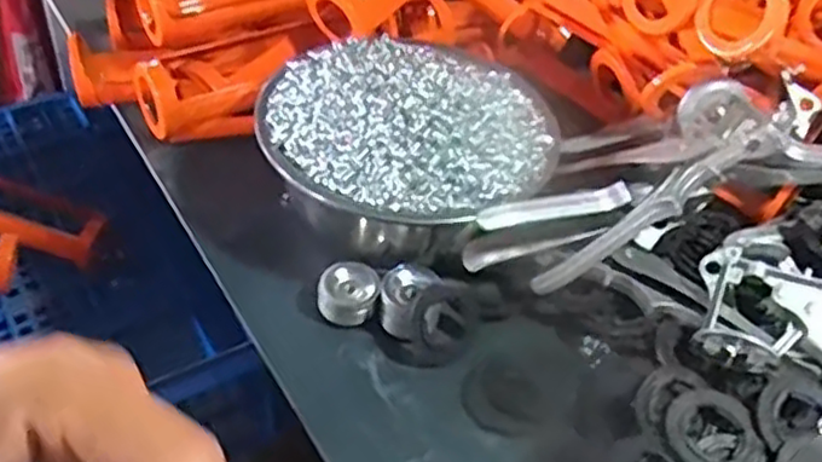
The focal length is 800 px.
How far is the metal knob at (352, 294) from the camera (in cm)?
46.9
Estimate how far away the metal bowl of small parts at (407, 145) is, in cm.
51.1
